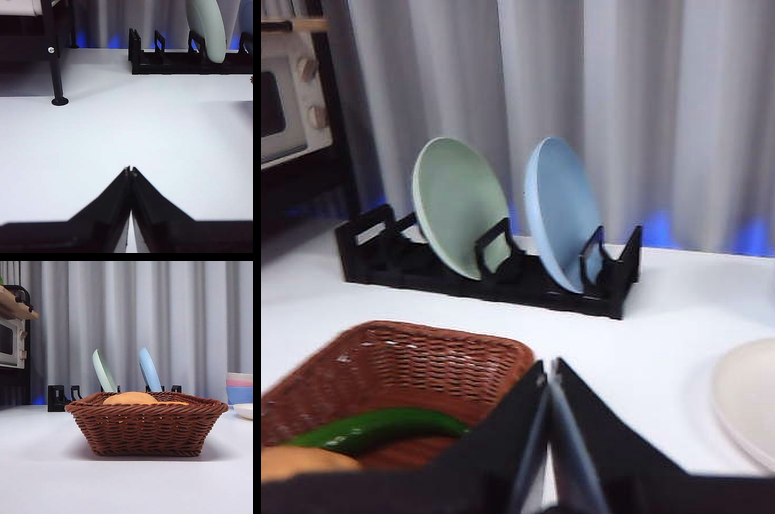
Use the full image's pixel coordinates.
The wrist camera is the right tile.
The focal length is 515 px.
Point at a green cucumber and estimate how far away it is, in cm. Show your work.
Location: (375, 427)
Opposite edges: (373, 411), (378, 444)
Size in the image = sqrt((378 - 373)^2 + (444 - 411)^2) = 33 px
Actual size ≈ 2.6 cm
Depth = focal length * actual size / size in the image = 515 * 2.6 / 33 = 40.6 cm
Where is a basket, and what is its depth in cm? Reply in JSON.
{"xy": [394, 361], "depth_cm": 50.2}
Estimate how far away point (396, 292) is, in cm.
70.8
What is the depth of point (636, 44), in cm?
71.4
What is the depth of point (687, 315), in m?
0.637
